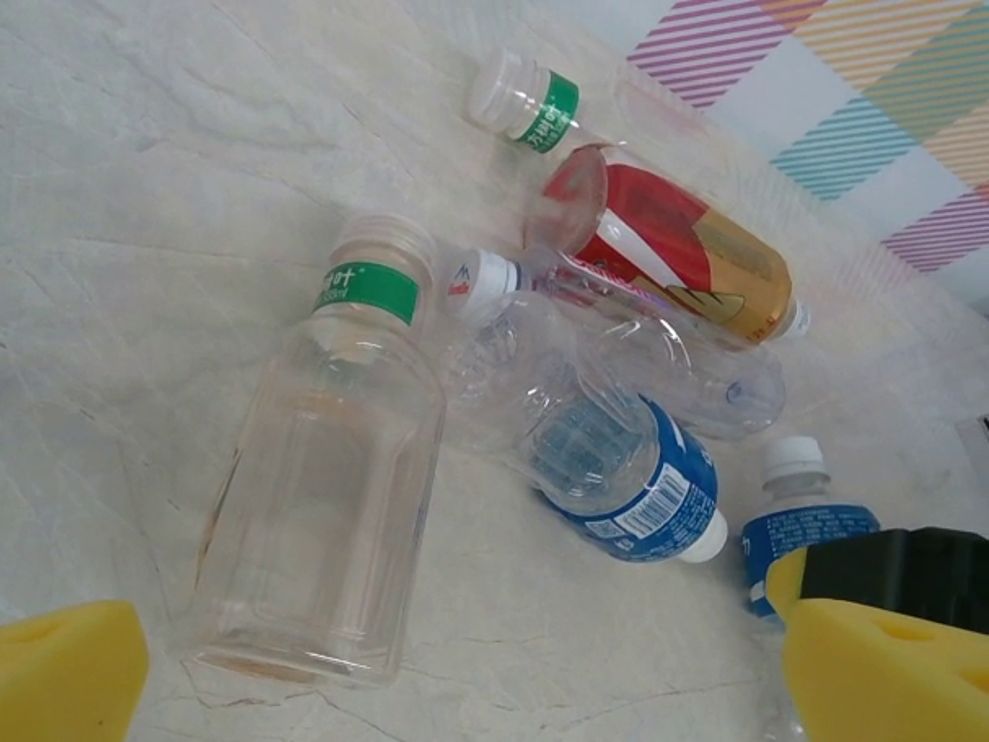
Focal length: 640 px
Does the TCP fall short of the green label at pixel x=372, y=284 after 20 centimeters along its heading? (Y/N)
N
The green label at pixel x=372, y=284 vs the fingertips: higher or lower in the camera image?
The green label at pixel x=372, y=284 is higher in the camera image.
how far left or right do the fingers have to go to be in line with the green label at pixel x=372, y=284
Should be 3 centimeters left.
